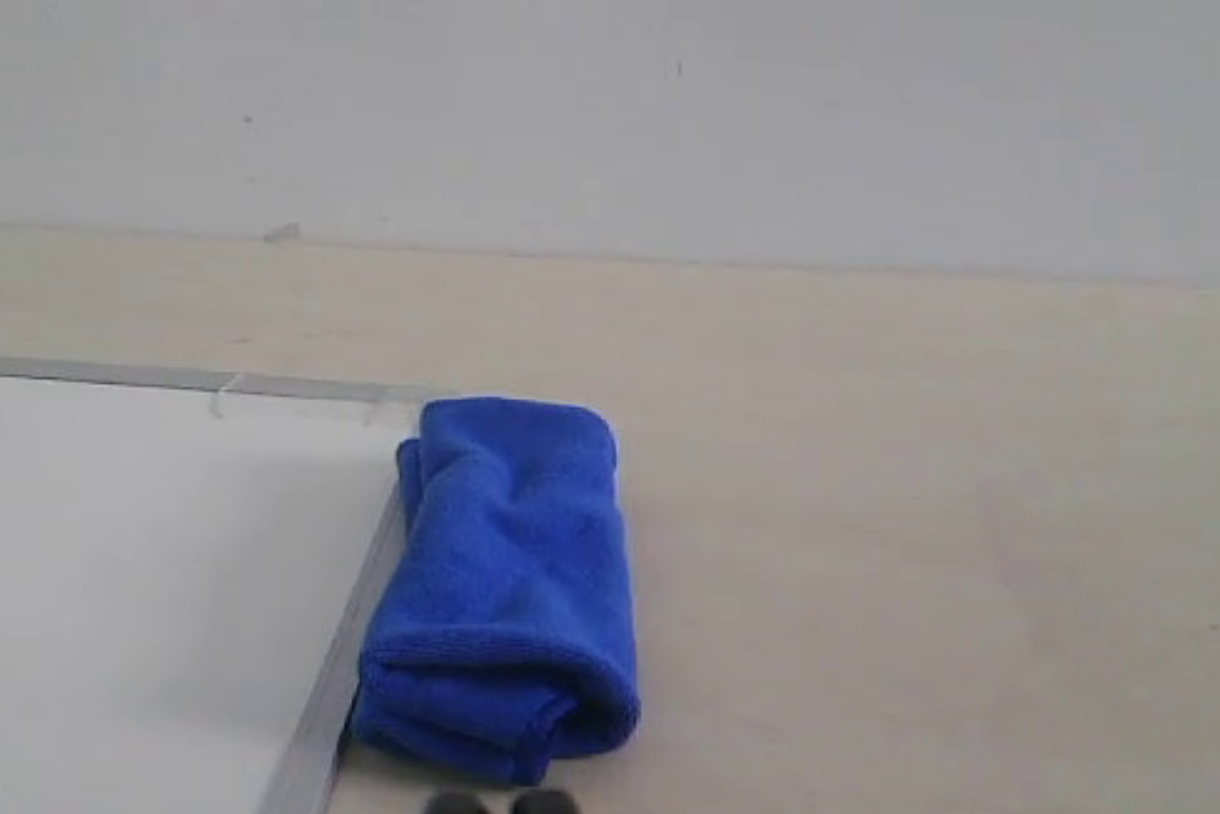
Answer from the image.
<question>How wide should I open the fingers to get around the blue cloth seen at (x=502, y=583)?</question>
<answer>7.4 cm</answer>
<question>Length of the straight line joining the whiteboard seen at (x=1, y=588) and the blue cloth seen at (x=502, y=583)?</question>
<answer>18.1 cm</answer>
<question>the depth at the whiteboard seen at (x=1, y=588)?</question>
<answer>42.6 cm</answer>
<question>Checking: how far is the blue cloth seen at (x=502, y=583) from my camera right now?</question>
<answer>37.5 cm</answer>
